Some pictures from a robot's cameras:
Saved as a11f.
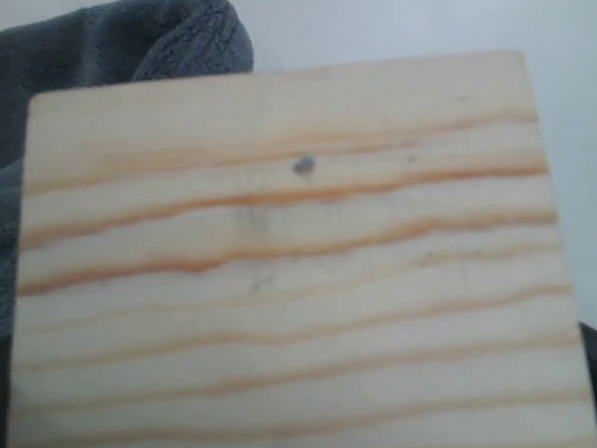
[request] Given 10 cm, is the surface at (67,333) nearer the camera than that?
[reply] Yes.
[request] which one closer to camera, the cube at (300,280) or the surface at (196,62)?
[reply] The cube at (300,280).
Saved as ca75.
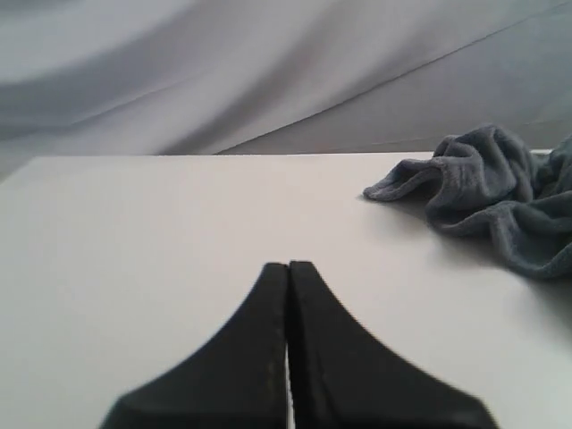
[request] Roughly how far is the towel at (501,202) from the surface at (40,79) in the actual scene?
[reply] 107 cm.
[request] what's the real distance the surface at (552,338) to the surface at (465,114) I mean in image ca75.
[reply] 91 cm.
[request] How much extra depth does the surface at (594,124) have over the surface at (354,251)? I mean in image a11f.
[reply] 15 cm.
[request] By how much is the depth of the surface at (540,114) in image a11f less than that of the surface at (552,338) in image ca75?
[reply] 12 cm.
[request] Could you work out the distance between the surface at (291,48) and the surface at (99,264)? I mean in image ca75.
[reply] 74 cm.
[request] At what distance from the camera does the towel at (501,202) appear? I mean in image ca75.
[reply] 48 cm.
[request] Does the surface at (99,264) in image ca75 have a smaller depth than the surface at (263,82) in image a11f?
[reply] No.
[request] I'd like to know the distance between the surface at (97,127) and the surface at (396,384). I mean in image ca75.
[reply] 123 cm.
